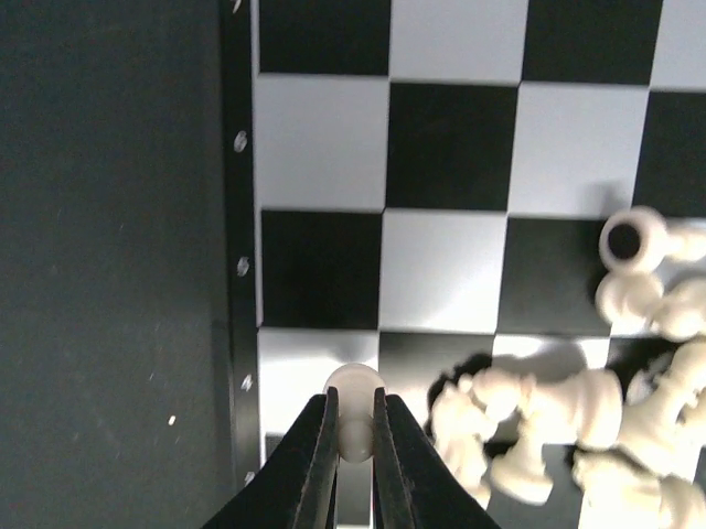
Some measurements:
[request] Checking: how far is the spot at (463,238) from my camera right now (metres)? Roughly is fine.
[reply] 0.11 metres
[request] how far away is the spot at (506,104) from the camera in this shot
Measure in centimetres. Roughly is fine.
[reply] 10 centimetres
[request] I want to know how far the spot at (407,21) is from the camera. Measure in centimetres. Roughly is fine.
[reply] 10 centimetres
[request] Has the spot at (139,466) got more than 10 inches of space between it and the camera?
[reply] Nope
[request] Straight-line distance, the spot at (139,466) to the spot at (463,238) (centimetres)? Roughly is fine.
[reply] 13 centimetres
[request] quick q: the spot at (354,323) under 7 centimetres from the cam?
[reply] Nope
